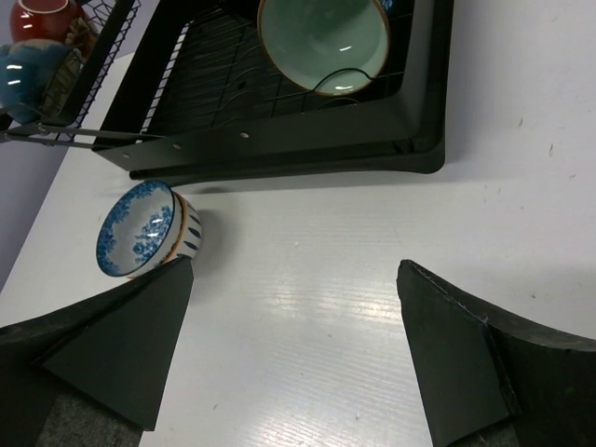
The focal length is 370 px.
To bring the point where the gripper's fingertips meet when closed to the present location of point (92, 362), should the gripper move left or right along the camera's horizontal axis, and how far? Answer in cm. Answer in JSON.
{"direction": "left", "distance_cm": 4.3}

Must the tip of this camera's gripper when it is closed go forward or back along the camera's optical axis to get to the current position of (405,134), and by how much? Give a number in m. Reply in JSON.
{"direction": "forward", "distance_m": 0.146}

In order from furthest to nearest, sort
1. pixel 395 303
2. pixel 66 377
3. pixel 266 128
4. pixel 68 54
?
pixel 68 54 → pixel 266 128 → pixel 395 303 → pixel 66 377

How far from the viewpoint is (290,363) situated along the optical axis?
336mm

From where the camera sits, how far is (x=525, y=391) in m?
0.061

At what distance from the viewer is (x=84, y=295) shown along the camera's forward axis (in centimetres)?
53.0

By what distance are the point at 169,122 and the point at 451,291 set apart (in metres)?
0.525

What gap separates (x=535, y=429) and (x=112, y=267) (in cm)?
43.6

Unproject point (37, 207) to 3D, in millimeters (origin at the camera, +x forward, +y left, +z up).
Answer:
(743, 550, 31)

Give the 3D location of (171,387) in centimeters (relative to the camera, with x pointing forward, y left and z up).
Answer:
(39.0, 14.4, -17.8)

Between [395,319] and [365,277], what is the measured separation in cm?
4.6

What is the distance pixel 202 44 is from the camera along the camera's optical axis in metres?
0.584

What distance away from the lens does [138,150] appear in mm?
436

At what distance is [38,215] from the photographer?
0.704 metres

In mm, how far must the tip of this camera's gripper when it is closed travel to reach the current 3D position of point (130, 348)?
67

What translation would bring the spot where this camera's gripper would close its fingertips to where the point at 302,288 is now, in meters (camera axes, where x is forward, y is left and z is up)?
(0.211, -0.002, -0.047)

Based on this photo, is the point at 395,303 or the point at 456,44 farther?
the point at 456,44

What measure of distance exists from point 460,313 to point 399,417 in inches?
9.01

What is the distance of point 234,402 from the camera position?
0.347 metres

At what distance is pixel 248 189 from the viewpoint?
450 mm

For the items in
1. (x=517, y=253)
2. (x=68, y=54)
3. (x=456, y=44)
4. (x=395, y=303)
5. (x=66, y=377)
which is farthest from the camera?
(x=68, y=54)

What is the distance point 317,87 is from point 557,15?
0.234 metres

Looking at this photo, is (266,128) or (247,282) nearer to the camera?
(266,128)

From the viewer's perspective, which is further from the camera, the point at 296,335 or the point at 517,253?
the point at 296,335

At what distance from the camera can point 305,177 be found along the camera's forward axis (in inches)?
16.29

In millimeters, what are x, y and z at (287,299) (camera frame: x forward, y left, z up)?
(364, 18, -77)

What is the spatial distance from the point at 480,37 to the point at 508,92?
0.080 metres
